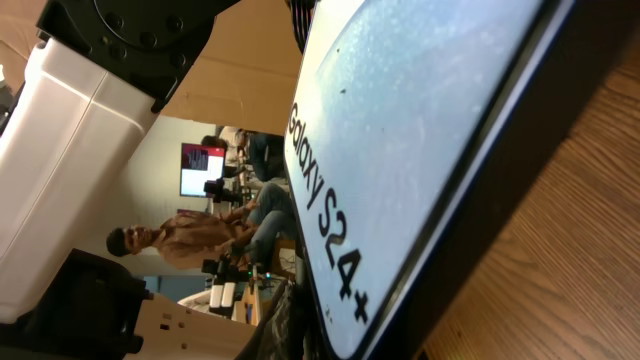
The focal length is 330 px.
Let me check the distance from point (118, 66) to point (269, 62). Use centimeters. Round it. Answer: ~60 cm
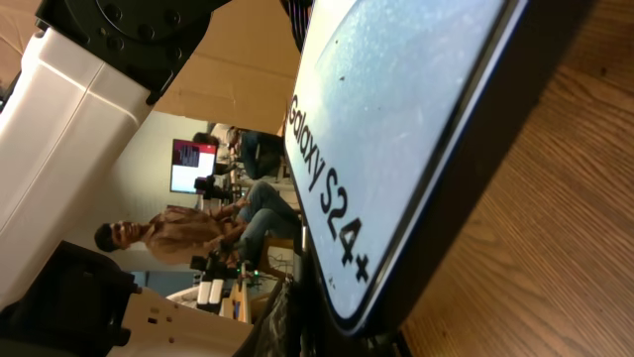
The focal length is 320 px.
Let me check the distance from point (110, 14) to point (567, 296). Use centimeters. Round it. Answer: ~36 cm
